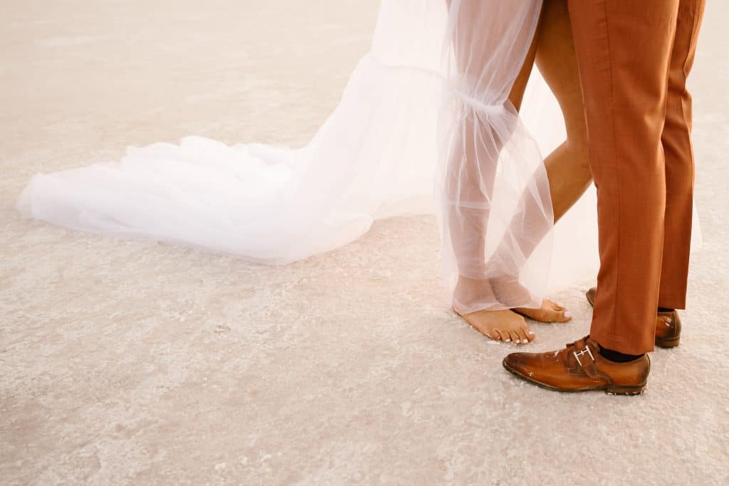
Query: From where this photo was taken, how far away is the brown leather shoe @ (579, 369) in meters?
Result: 2.22
Query: What width must the gripper clear to close on the brown leather shoe @ (579, 369) in meters?
Result: 0.10
Query: Report the longest visible dimension of the brown leather shoe @ (579, 369). Answer in meters.
Result: 0.28
